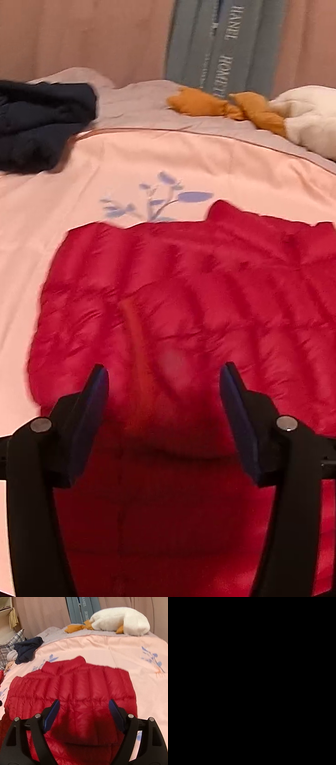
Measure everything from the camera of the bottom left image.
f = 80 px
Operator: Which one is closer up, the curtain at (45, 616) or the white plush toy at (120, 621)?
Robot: white plush toy
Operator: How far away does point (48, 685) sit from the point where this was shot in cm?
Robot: 18.2
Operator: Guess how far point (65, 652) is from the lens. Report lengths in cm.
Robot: 45.4
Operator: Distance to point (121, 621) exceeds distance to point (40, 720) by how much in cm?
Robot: 31.8
